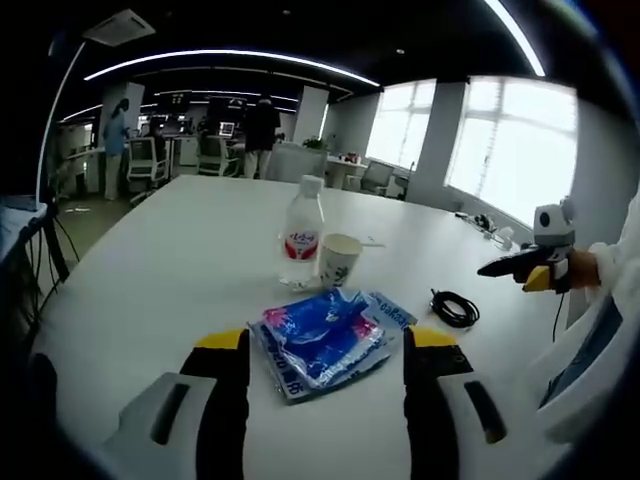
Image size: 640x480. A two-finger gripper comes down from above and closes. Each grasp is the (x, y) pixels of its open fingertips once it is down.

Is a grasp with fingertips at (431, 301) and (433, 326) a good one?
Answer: No

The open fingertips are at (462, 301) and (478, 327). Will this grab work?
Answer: No

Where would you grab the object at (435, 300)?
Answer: [[458, 310], [463, 335]]

